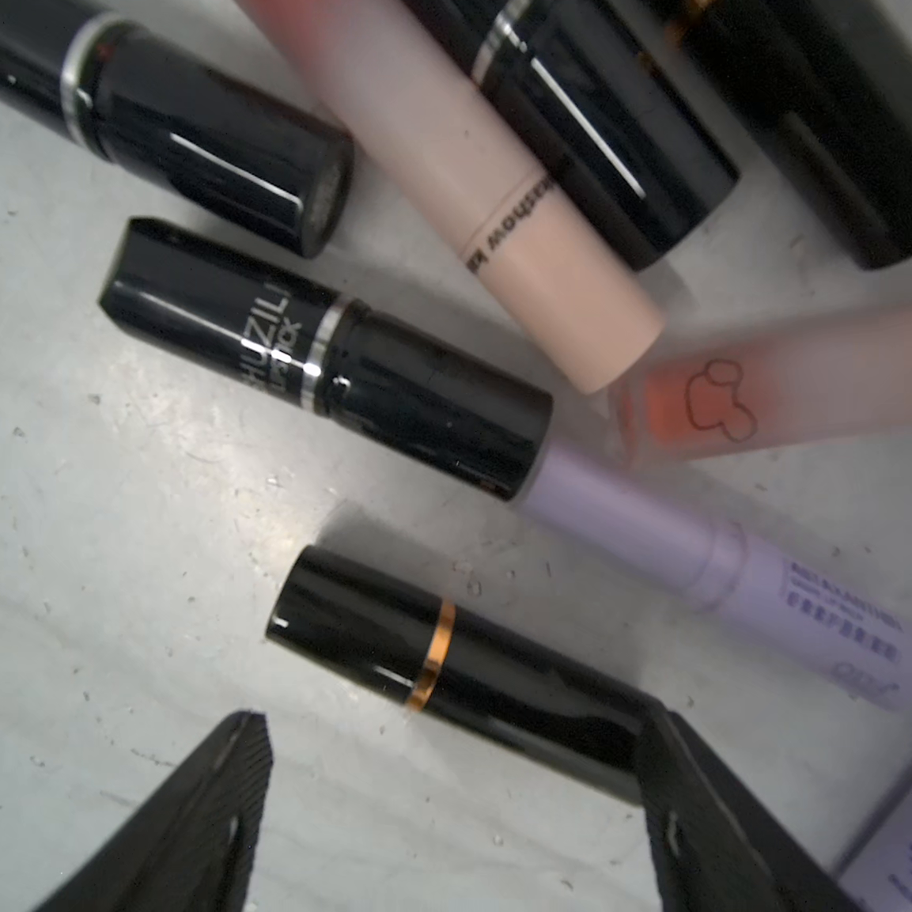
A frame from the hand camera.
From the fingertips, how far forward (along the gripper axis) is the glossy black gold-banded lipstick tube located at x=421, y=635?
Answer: Around 0.009 m.
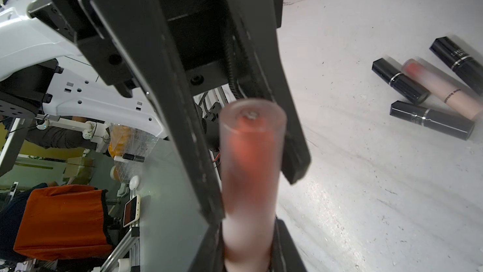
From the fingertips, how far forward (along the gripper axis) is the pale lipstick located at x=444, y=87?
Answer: Around 0.172 m.
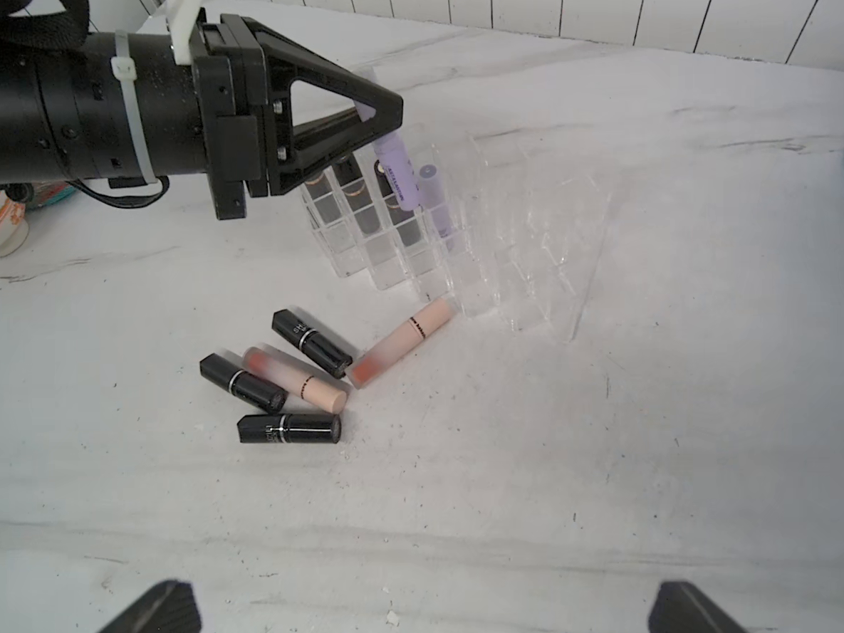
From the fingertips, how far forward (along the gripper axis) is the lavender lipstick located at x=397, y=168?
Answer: Around 0.264 m.
